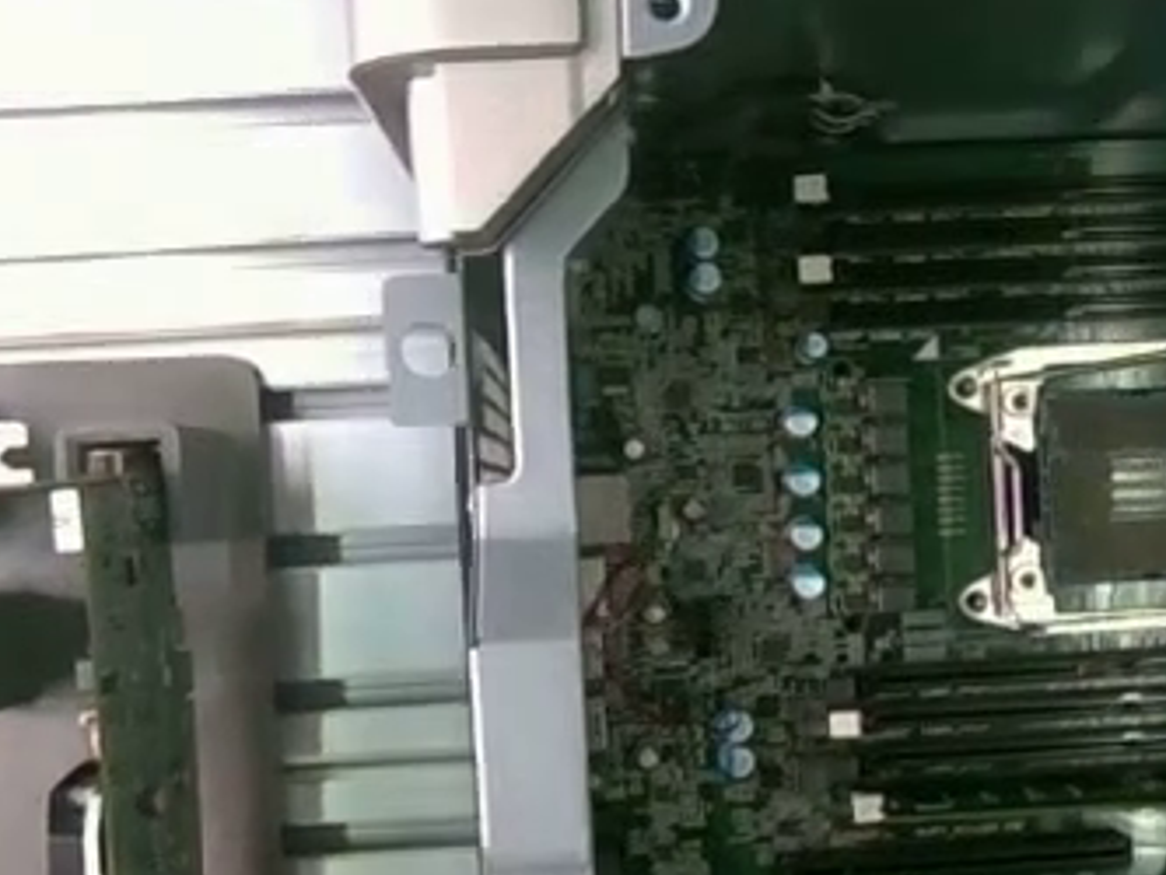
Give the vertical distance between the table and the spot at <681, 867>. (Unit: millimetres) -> 17 mm
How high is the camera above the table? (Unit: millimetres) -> 375 mm
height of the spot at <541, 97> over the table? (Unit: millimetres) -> 164 mm
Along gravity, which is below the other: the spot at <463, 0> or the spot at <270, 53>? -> The spot at <270, 53>
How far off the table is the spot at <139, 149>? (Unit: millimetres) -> 0 mm
